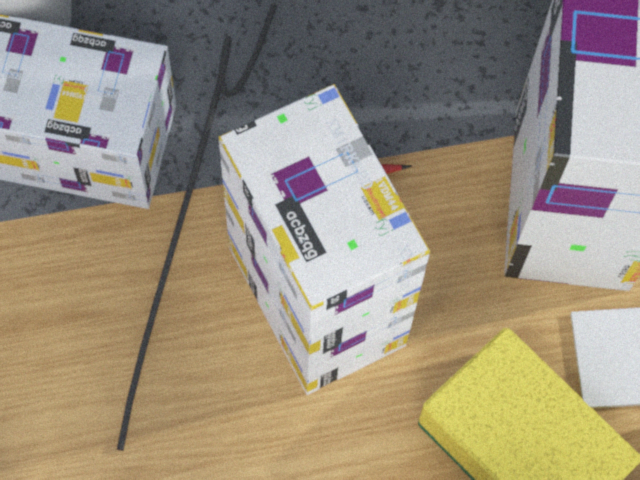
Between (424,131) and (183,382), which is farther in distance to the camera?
(424,131)

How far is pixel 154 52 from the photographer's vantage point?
830 millimetres

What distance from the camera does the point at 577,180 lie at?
0.73 metres

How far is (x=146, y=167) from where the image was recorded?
0.84 meters

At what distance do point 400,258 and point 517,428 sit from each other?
5.58 inches

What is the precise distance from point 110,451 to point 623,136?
32.1 centimetres

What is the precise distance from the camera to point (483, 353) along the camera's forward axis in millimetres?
811

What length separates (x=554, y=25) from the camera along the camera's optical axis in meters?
0.76

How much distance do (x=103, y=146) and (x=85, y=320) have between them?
0.343ft

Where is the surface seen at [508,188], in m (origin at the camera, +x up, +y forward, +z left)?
(0.030, 0.887, -0.108)

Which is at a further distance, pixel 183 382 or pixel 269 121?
pixel 183 382

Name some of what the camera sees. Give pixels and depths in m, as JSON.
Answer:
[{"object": "box", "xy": [321, 237], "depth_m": 0.711}]

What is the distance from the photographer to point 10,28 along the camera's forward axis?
83.3 centimetres

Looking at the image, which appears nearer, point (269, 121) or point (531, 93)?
point (269, 121)

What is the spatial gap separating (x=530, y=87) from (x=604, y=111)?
125 millimetres

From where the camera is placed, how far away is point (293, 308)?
2.455 feet

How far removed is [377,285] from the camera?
0.72 m

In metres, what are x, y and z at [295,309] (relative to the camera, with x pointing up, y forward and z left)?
(-0.033, 0.744, 0.012)
